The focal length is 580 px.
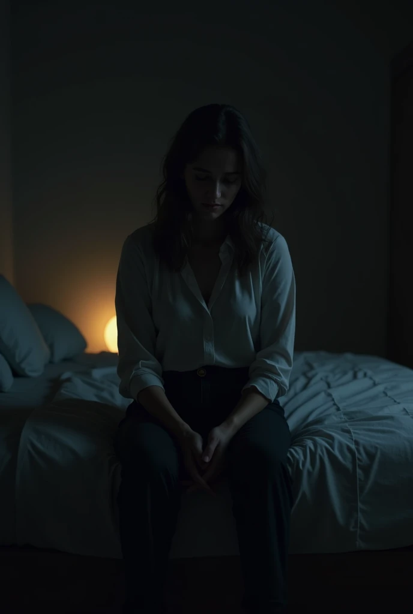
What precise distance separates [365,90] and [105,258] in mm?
1788

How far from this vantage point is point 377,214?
3.41m

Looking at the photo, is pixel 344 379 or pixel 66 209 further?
pixel 66 209

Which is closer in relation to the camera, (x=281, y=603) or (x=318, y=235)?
(x=281, y=603)

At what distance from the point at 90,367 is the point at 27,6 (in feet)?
7.12

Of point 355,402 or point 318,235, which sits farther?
point 318,235

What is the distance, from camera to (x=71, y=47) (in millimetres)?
3262

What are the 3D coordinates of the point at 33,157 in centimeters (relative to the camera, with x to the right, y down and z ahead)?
(-98, -85, 330)

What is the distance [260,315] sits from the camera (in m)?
1.47

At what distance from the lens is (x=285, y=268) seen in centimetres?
149

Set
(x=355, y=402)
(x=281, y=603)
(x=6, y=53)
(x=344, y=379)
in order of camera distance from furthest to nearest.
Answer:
(x=6, y=53) → (x=344, y=379) → (x=355, y=402) → (x=281, y=603)

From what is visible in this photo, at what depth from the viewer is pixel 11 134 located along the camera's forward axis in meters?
3.29

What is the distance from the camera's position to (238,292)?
144cm

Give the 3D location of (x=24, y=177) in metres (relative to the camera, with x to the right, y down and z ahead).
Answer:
(-1.04, -0.74, 3.31)

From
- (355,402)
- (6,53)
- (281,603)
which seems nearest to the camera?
(281,603)

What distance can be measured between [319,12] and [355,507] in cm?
295

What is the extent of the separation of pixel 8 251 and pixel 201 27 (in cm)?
167

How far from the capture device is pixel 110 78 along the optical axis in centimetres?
328

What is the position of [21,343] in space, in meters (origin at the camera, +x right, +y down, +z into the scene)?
(-0.68, 0.13, 2.13)

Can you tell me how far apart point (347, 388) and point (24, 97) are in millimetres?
2497

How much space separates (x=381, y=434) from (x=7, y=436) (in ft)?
2.84

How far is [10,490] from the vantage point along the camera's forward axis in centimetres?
124

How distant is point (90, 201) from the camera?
3.34 metres
